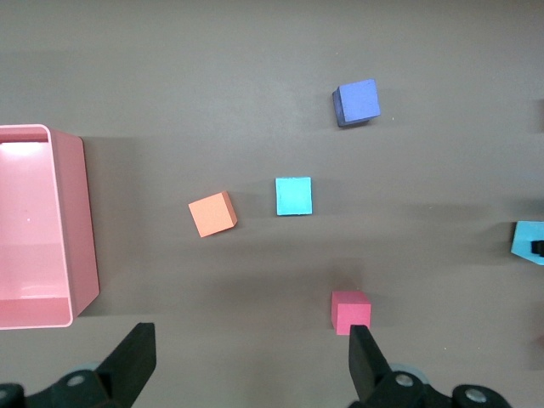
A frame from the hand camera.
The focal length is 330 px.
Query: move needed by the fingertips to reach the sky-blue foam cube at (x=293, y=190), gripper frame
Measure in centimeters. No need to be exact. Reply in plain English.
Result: To bring the fingertips to the sky-blue foam cube at (x=293, y=190), the gripper must move 4 cm to the right, 6 cm up and 39 cm forward.
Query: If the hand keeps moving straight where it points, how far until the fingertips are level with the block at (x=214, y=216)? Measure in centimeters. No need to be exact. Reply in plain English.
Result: Measured along the approach axis, the fingertips are short of the block at (x=214, y=216) by 39 cm.
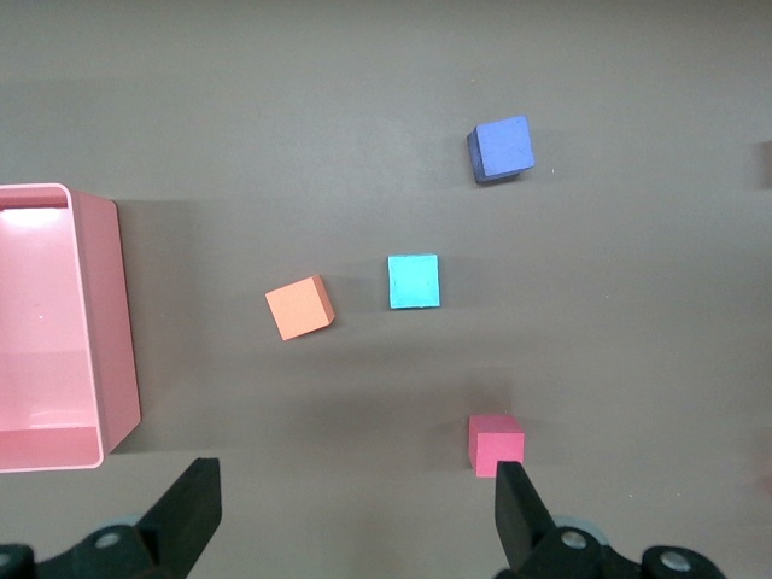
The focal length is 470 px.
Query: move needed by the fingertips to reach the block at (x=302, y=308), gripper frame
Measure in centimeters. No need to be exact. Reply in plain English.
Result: To bring the fingertips to the block at (x=302, y=308), the gripper must move 9 cm to the left, 1 cm up and 39 cm forward.
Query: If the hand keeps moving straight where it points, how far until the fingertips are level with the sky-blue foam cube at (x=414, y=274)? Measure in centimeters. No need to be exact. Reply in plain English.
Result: Measured along the approach axis, the fingertips are short of the sky-blue foam cube at (x=414, y=274) by 39 cm.
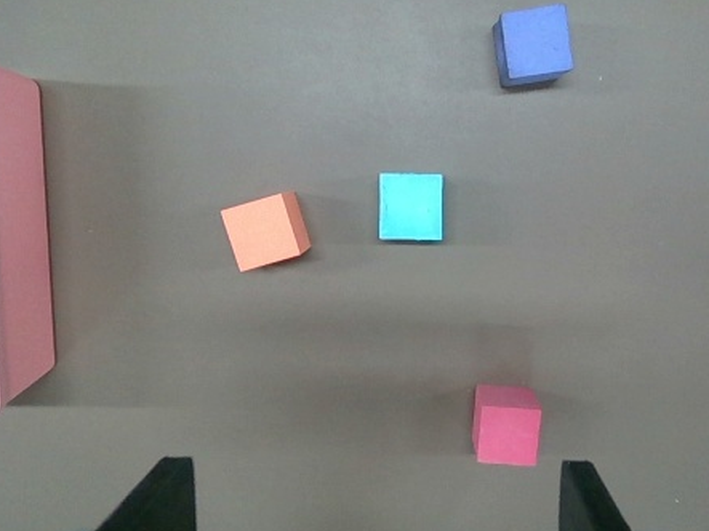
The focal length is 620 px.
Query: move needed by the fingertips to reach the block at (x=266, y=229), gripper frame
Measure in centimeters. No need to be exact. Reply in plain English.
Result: To bring the fingertips to the block at (x=266, y=229), the gripper must move 13 cm to the left, 4 cm up and 41 cm forward.
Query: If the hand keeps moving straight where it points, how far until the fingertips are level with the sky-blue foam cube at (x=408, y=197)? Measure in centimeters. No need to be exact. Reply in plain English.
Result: Measured along the approach axis, the fingertips are short of the sky-blue foam cube at (x=408, y=197) by 42 cm.
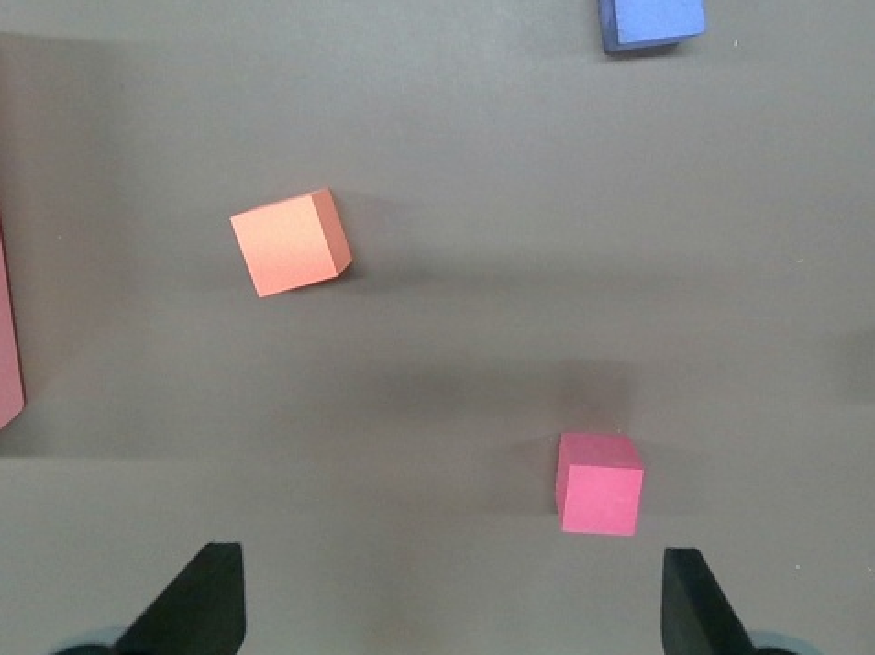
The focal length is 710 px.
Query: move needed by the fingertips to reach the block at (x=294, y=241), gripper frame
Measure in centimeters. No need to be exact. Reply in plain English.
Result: To bring the fingertips to the block at (x=294, y=241), the gripper must move 13 cm to the left, 7 cm up and 34 cm forward.
